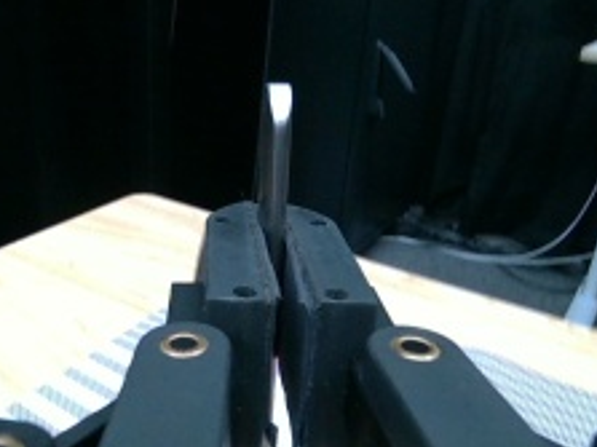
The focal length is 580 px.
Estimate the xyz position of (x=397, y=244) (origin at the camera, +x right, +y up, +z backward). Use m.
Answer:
(0.322, -0.071, -2.021)

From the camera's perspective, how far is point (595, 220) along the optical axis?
1.891 metres

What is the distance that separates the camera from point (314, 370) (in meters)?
0.080

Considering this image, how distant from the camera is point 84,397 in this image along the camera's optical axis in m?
0.359

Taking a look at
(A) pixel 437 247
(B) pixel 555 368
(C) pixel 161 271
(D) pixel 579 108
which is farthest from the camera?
(A) pixel 437 247

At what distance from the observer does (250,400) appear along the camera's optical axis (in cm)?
8.1

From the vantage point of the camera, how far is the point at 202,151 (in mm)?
1586

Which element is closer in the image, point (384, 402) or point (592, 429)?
point (384, 402)

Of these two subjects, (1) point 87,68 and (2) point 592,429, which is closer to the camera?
(2) point 592,429

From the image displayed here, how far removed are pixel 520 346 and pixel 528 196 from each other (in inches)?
65.00

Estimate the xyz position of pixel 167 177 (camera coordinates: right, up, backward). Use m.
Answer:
(-0.368, 0.127, -1.589)

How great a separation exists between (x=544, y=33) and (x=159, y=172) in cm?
121.9

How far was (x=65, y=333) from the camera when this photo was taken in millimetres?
420

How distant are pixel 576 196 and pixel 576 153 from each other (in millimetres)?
132

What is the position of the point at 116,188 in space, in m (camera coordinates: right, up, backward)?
(-0.506, 0.096, -1.564)

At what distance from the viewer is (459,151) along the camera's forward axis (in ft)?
6.951

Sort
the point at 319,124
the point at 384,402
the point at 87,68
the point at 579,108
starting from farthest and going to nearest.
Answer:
1. the point at 579,108
2. the point at 319,124
3. the point at 87,68
4. the point at 384,402

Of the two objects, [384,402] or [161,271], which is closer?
[384,402]

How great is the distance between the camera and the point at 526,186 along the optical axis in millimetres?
1993

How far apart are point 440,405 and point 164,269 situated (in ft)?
1.561

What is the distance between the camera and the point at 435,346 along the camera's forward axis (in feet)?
0.242

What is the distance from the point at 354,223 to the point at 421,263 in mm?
323

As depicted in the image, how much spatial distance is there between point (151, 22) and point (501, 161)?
1.228 m
